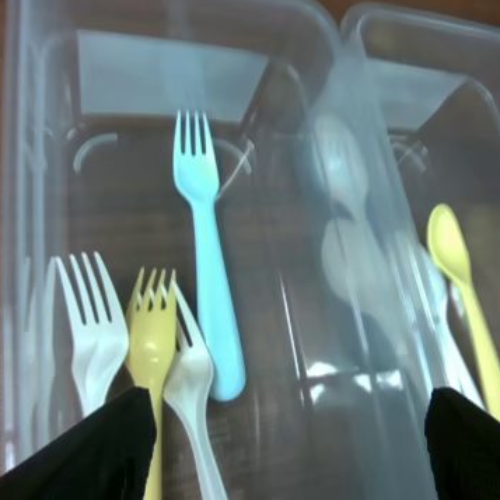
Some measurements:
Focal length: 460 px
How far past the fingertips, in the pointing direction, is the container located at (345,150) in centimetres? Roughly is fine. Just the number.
17
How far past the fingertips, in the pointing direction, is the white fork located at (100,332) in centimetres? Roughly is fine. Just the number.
10
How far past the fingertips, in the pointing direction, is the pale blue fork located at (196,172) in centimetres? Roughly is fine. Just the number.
19
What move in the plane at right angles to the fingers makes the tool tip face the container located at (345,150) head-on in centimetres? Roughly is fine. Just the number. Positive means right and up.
(3, 1)
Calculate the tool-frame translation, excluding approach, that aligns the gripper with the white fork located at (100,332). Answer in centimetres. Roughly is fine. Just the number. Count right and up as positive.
(-9, -5)
